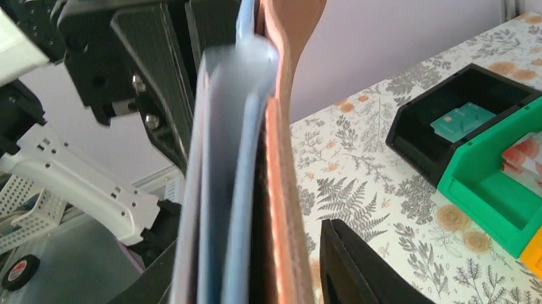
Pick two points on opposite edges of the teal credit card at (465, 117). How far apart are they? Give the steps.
Real size ≈ 8.2 cm
Edges: (439, 135), (481, 107)
Apparent size = √((481 - 439)² + (135 - 107)²) = 50 px
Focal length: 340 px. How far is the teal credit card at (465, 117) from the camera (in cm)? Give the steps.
Depth = focal length · real size / apparent size = 340 · 8.2 / 50 = 55.8 cm
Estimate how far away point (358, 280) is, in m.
0.063
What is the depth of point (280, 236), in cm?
6.2
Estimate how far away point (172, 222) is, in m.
0.485
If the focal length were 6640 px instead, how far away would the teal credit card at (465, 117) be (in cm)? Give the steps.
Depth = focal length · real size / apparent size = 6640 · 8.2 / 50 = 1089.0 cm
